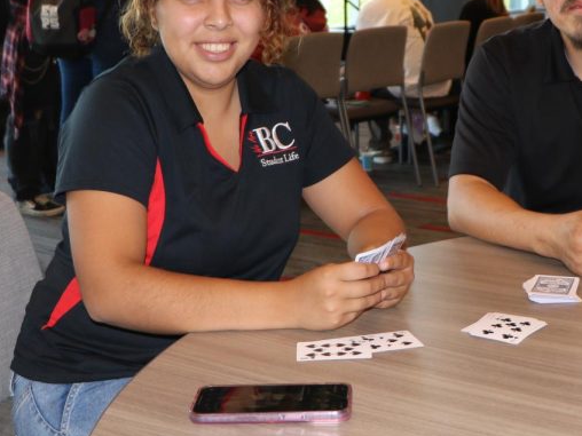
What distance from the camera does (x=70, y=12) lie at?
4843 mm

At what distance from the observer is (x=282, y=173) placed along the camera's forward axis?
1850mm

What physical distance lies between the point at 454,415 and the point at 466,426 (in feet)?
0.10

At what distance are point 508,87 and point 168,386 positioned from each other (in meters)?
1.18

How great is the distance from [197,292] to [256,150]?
0.33 meters

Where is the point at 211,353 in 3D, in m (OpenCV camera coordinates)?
(-0.10, 0.17, 1.48)

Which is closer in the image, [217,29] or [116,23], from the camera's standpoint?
[217,29]

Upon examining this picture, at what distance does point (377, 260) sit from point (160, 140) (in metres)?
0.40

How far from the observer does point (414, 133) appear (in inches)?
249

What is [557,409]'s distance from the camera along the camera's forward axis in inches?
49.7

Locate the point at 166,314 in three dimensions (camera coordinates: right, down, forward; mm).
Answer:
(-169, 132, 1586)

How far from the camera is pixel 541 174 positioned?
7.52 ft

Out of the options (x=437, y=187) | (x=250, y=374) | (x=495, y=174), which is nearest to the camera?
(x=250, y=374)

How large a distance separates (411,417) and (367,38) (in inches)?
171

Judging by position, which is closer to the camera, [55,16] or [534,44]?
[534,44]

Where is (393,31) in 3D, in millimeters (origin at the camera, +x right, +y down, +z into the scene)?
(519, -950, 5632)

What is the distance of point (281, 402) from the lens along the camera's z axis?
128 centimetres

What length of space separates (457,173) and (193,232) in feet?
2.13

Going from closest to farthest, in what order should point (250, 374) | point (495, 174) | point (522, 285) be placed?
point (250, 374), point (522, 285), point (495, 174)

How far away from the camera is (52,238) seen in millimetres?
5107

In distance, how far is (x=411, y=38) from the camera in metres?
6.07

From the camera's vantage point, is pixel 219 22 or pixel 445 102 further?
pixel 445 102

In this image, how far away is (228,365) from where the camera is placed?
143 centimetres
